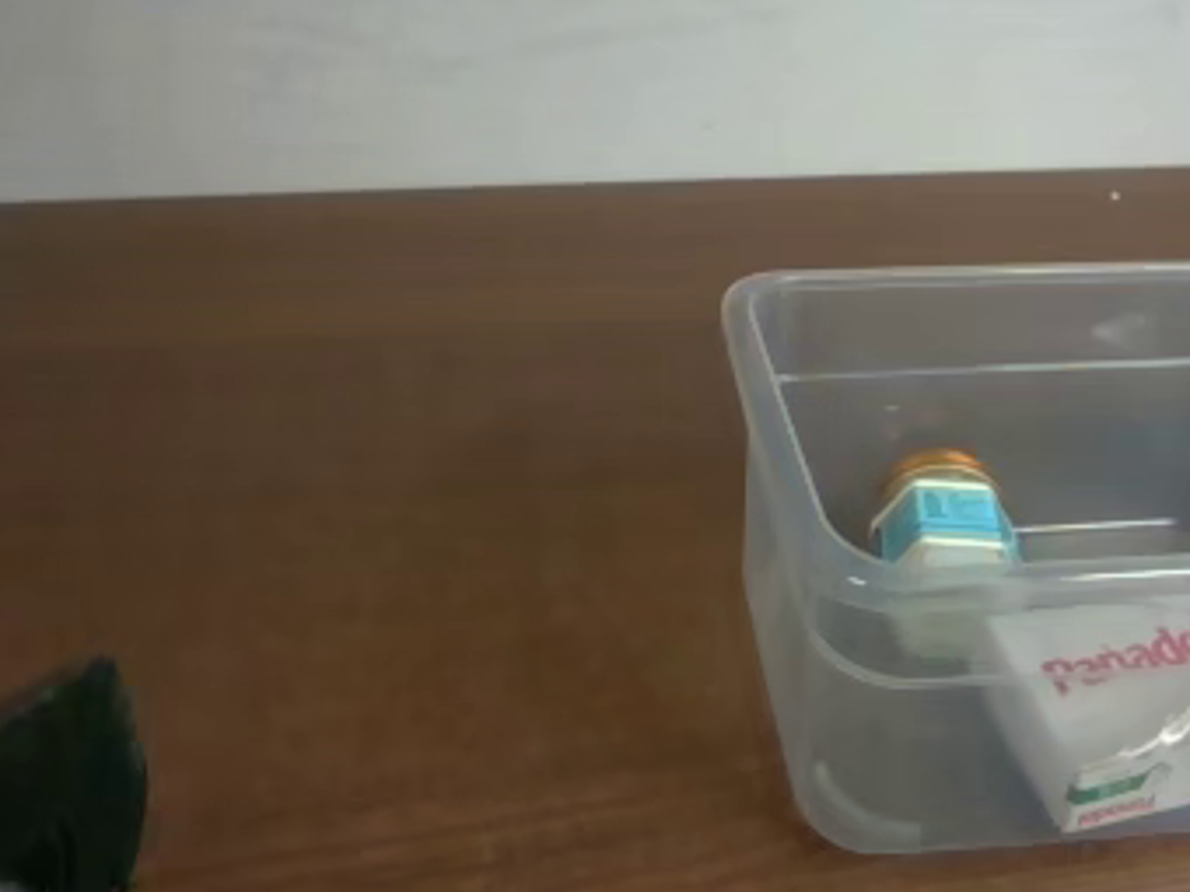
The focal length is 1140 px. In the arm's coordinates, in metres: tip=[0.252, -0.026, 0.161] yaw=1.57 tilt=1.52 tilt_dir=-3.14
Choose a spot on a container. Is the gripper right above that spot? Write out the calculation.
Container: pixel (1153, 390)
Where the gripper would land: below the image
Error right in the image ≈ 0.145 m
Error up in the image ≈ 0.230 m
Image right, in the arm's axes = (cos(yaw), sin(yaw)) = (cos(1.57), sin(1.57)) = (0.001, 1.000)
Image up, in the arm's axes = (-sin(yaw), cos(yaw)) = (-1.000, 0.001)
Move = error right × image right + error up × image up = 0.145 × (0.001, 1.000) + 0.230 × (-1.000, 0.001) = (-0.230, 0.145) m
Goal = tip + move = (0.252, -0.026) + (-0.230, 0.145) = (0.022, 0.119) m
Distance to move = √((-0.230)² + 0.145²) = 0.272 m
Lined up (within 0.02 m)? 0.272 ≥ 0.02, so no
